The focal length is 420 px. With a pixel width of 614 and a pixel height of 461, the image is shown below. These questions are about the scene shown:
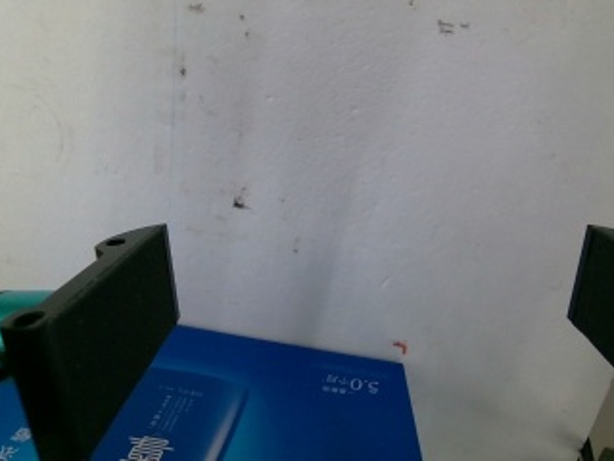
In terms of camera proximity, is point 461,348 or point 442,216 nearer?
point 442,216

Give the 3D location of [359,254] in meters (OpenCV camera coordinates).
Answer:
(0.032, 0.014, 0.248)

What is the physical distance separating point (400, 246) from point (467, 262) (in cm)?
4.2

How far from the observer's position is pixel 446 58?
211mm

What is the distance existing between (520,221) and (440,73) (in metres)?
0.096

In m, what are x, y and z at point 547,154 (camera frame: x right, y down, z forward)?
(0.134, -0.042, 0.221)

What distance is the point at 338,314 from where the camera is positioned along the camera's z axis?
0.261m

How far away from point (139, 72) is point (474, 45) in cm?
17.7

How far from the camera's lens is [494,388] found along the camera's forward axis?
27.0 centimetres

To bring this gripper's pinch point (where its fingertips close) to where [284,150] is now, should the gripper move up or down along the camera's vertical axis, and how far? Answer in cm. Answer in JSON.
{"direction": "up", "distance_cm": 5.2}

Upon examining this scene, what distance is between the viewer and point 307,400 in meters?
0.222

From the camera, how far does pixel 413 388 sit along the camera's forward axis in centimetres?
27.4

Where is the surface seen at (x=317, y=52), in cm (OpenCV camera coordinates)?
(0.6, -9.2, 21.6)

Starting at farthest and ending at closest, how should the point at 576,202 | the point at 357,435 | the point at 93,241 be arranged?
the point at 93,241 > the point at 576,202 > the point at 357,435

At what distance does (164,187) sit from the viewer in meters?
0.246

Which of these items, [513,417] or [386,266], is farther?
[513,417]

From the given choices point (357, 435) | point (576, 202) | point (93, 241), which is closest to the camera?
point (357, 435)

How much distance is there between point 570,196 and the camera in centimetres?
22.7

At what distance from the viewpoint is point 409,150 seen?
22.7 centimetres

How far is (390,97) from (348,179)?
50 mm

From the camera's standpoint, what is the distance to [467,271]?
0.807ft

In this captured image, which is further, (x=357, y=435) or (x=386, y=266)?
(x=386, y=266)

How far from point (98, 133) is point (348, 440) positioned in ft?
0.689

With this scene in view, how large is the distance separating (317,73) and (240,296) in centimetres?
13.9

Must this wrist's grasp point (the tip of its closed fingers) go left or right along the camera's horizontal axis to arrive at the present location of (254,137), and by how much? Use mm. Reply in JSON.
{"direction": "left", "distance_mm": 46}

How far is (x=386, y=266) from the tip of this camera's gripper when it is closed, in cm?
14.1

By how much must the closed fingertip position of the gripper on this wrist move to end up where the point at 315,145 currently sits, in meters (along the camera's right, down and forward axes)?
(-0.012, -0.055, 0.118)
